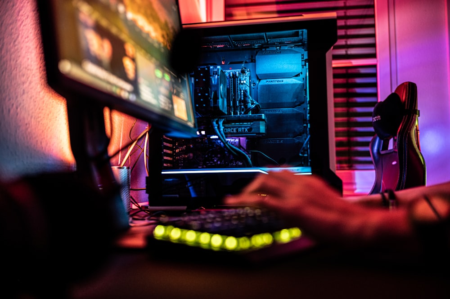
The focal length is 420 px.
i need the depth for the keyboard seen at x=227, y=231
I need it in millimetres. Relative to the camera, the keyboard seen at x=227, y=231 sits at a depth of 589 mm.
